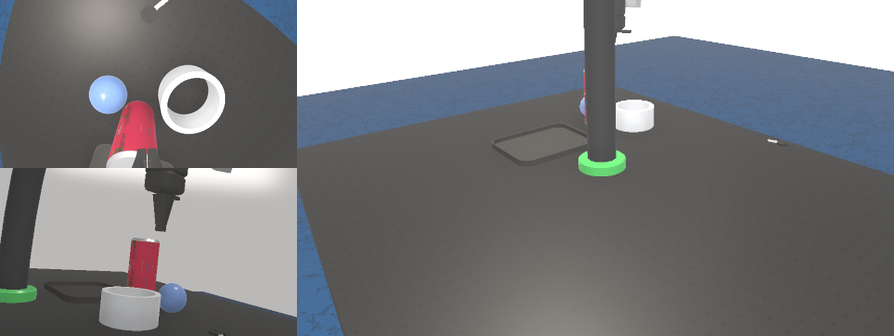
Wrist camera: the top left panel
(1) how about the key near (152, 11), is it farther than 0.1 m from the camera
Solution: Yes
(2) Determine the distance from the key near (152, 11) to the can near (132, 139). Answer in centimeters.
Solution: Approx. 17.7 cm
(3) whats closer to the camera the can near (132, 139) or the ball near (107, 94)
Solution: The can
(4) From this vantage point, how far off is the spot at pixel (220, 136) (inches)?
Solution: Approx. 11.6 in
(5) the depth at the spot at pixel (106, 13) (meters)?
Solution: Approx. 0.232 m
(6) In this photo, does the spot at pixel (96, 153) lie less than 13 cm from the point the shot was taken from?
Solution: No
